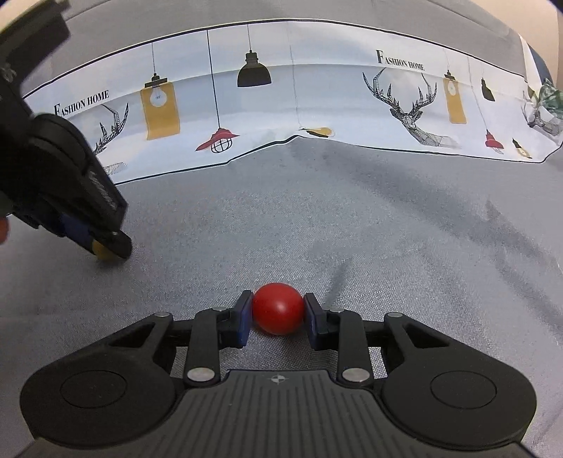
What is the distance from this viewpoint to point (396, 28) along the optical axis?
0.367 metres

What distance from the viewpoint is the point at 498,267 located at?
168mm

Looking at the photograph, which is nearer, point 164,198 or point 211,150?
point 164,198

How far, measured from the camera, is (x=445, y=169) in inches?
12.25

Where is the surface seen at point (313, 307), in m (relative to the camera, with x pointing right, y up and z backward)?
(0.015, -0.032, -0.115)

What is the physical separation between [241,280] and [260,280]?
0.013 meters

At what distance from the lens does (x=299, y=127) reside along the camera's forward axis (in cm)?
39.2

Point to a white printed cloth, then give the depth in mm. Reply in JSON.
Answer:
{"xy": [299, 95], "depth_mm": 405}

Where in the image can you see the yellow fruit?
(102, 251)

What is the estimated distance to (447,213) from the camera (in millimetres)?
224

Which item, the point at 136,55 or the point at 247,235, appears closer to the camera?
the point at 247,235

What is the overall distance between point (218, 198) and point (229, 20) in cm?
32.9

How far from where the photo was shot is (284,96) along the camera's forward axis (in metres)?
0.402

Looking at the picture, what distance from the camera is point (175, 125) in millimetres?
393

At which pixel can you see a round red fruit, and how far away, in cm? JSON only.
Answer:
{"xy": [278, 308], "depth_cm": 12.3}

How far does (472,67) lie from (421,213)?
0.569 m

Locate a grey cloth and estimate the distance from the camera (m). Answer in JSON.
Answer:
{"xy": [352, 229], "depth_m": 0.212}

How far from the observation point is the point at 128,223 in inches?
8.97

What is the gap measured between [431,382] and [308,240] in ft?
0.526

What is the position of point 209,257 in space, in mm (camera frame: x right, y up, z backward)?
(-53, -15, -192)
